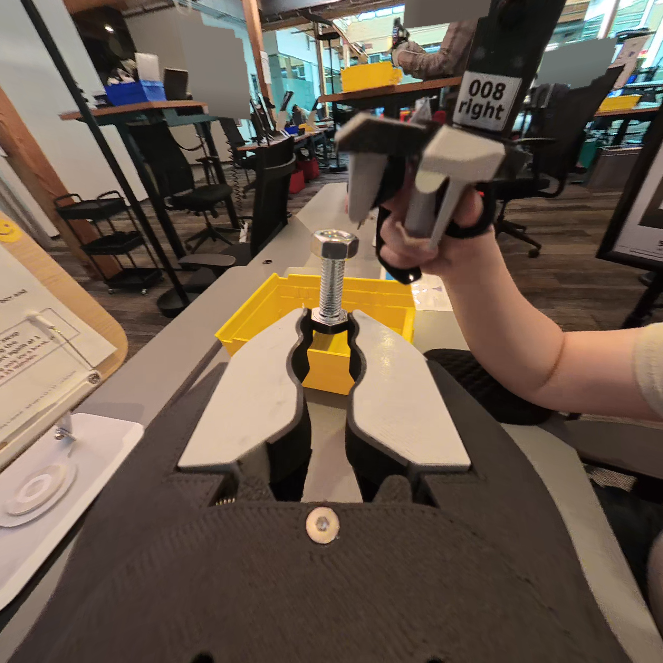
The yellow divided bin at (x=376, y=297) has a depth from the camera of 54.2 cm.
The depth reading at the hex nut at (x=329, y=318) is 12.4 cm.
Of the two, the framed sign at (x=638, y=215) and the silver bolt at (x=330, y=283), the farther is the framed sign.
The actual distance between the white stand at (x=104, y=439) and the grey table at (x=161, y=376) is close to 12.9 cm.
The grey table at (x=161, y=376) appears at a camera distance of 52.2 cm.
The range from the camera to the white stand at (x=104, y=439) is 42.3 cm.
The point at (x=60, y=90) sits 378.0 cm from the camera.
